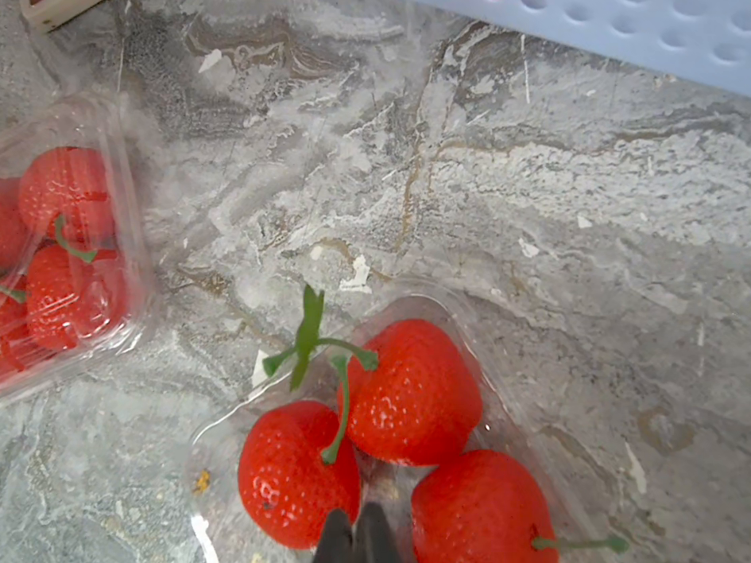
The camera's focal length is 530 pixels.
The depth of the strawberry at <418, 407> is 15.1 cm.
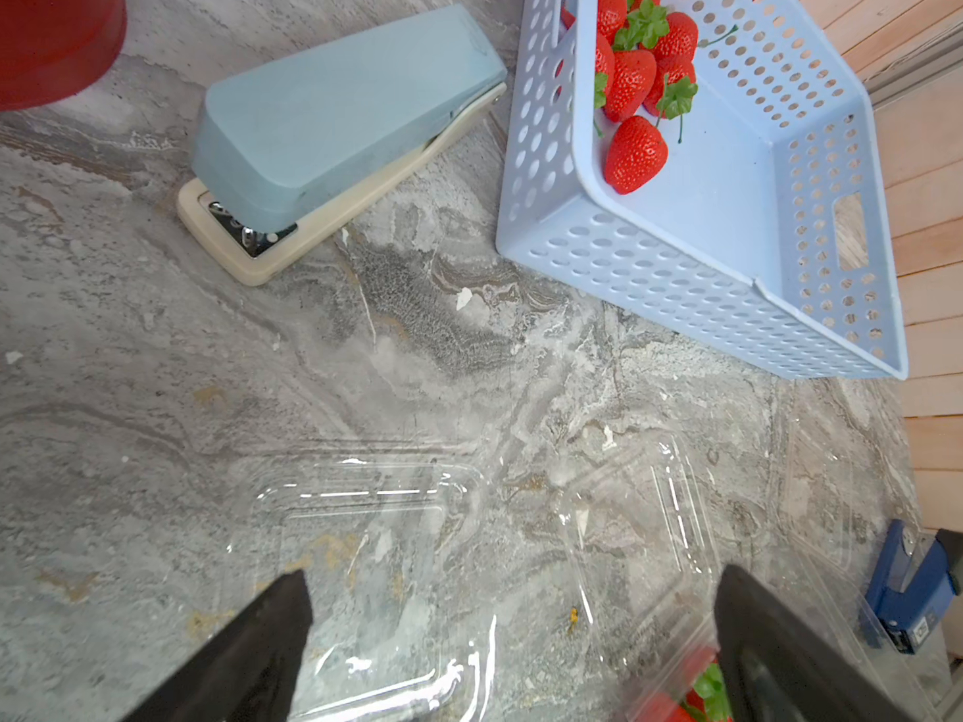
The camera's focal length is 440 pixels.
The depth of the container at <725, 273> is 21.5 cm.
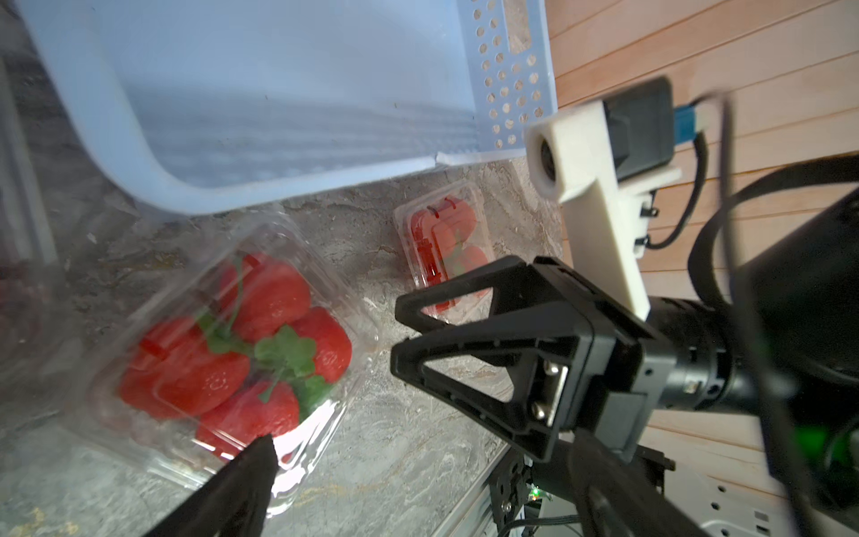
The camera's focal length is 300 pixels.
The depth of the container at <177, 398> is 11.4 cm.
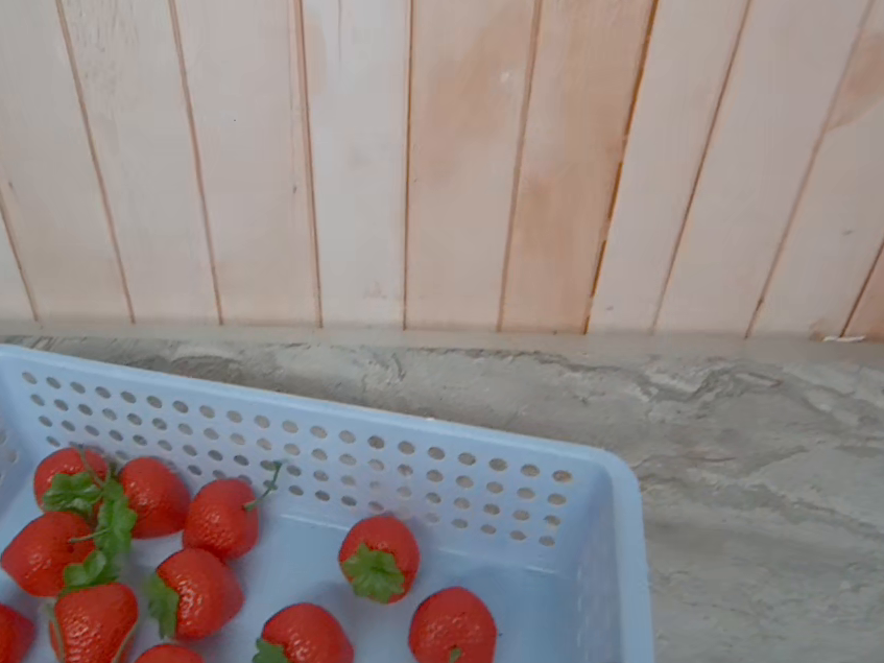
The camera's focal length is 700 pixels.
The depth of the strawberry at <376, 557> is 34.0 cm.
